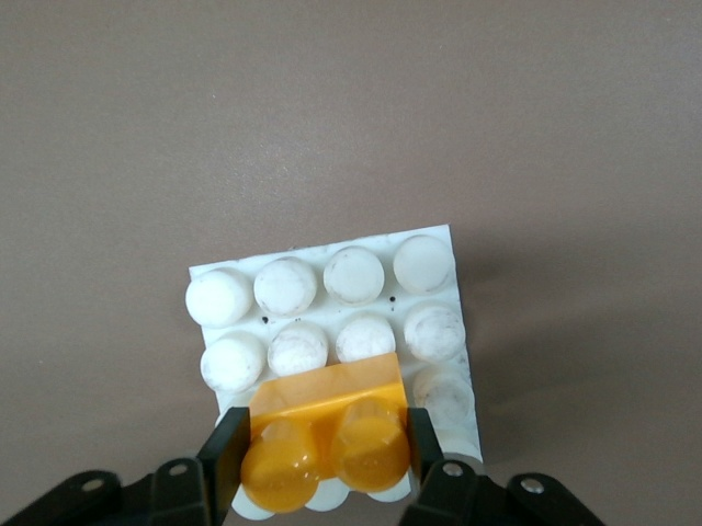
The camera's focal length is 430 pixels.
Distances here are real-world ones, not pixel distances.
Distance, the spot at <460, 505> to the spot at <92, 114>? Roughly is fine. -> 23 cm
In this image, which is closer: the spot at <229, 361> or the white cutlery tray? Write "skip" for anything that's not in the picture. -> skip
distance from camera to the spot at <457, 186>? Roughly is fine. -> 20 cm
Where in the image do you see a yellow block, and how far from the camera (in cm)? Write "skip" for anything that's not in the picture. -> <328, 430>, 15 cm
